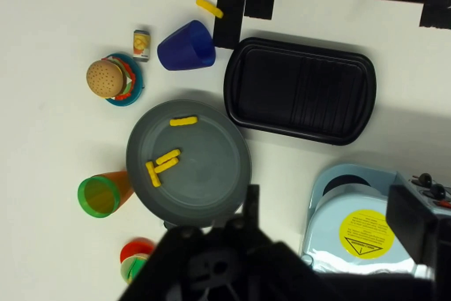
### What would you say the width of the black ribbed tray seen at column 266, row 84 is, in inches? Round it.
Approx. 6 in.

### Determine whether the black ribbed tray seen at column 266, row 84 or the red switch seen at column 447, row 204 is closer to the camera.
The red switch.

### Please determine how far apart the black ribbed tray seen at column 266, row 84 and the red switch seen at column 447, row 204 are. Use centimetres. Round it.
Approx. 34 cm.

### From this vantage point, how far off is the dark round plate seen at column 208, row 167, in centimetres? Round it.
Approx. 64 cm.

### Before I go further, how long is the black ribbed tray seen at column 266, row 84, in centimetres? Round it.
Approx. 26 cm.

